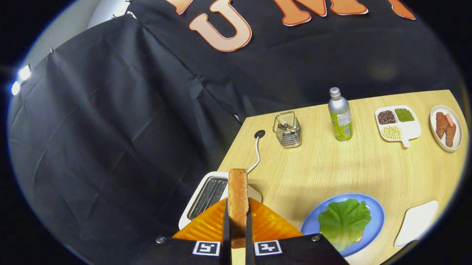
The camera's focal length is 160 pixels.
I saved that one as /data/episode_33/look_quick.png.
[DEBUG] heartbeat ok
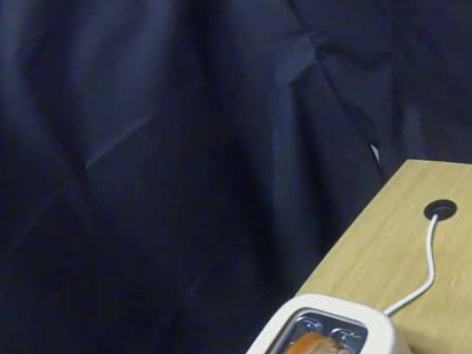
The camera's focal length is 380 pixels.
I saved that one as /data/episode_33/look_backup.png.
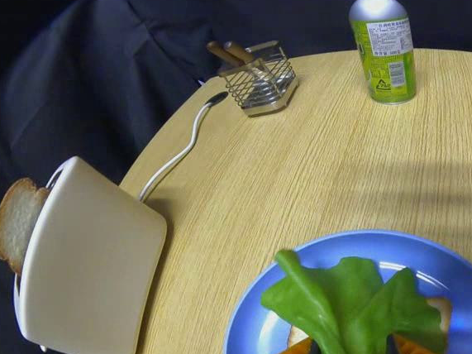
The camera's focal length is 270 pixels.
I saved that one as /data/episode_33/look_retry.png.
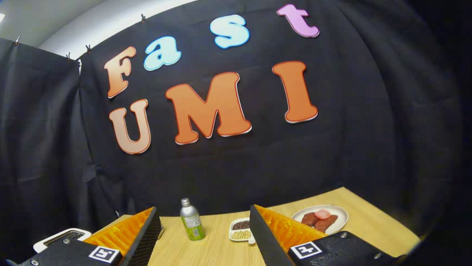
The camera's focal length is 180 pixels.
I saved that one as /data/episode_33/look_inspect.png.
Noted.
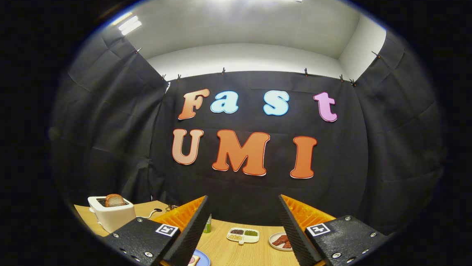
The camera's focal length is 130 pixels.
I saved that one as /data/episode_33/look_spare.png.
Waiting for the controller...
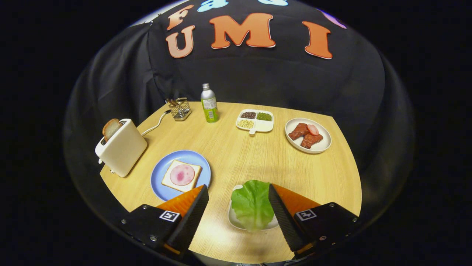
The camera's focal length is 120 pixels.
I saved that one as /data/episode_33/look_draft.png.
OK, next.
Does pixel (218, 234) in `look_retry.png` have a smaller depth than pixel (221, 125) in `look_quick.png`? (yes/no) Yes
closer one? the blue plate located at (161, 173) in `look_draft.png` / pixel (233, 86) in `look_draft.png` The blue plate located at (161, 173) in `look_draft.png`
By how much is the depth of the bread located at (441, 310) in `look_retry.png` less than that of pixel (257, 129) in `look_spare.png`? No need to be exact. 822mm
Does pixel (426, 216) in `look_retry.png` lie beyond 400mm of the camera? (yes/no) No
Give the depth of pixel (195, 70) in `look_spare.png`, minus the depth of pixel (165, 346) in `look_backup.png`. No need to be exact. 969mm
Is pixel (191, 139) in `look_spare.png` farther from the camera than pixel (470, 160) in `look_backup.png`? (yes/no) Yes
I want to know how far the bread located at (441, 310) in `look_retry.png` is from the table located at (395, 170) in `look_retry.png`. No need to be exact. 160mm
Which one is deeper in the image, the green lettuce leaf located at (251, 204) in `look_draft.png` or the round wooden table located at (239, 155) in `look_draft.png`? The round wooden table
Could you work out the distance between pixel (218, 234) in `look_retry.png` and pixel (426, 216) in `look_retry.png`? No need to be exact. 213mm
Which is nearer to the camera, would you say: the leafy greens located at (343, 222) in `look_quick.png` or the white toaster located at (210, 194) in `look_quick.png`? The leafy greens
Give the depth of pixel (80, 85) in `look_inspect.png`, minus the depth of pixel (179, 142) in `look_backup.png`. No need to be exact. 133mm
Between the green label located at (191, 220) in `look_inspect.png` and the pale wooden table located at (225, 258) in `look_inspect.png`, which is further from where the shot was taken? The green label
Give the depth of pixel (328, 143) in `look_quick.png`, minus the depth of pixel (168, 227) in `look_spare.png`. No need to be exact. 393mm
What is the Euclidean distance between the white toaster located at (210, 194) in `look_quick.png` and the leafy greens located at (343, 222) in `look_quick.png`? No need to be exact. 332mm
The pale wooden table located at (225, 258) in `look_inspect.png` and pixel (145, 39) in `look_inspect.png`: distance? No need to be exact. 1303mm
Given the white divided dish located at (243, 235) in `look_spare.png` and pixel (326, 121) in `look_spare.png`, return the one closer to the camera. The white divided dish located at (243, 235) in `look_spare.png`
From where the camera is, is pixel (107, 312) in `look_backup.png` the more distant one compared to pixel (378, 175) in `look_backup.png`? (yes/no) No
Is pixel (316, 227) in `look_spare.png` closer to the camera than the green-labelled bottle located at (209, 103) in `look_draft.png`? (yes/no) Yes
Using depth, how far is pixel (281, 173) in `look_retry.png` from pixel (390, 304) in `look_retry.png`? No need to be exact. 208mm
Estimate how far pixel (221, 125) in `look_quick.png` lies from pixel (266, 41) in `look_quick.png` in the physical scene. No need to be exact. 698mm
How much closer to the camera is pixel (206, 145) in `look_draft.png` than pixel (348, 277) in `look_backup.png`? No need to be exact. 97mm
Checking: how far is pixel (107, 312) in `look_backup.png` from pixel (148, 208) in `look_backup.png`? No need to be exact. 255mm
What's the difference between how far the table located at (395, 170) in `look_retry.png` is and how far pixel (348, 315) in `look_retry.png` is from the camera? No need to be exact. 103mm
